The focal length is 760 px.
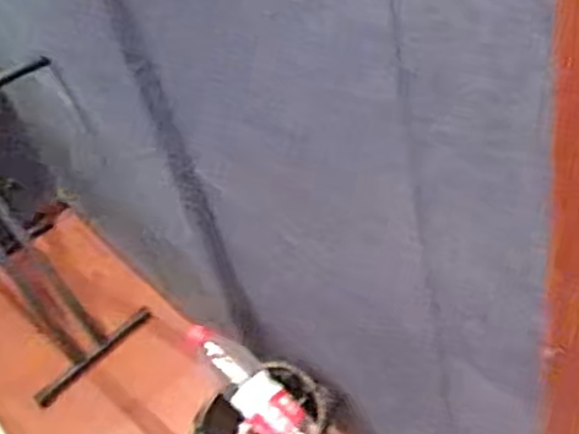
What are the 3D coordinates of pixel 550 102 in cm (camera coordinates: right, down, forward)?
(20.3, -8.9, 56.6)

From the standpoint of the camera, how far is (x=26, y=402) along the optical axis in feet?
6.990

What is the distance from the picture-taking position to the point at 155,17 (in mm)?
1213

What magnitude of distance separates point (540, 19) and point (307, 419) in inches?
45.44

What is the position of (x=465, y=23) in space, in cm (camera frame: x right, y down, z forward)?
(14.5, -16.0, 60.5)

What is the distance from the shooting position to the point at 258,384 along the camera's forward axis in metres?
1.553

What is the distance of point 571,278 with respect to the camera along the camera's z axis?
677mm

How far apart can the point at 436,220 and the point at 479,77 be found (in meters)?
0.247

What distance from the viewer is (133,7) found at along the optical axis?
3.944ft

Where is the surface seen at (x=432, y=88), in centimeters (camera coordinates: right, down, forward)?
(13.4, -12.0, 69.6)

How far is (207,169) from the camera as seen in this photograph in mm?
1457

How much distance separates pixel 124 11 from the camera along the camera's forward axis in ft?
3.982

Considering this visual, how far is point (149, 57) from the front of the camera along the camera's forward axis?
1.289 m

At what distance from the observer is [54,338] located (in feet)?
6.918
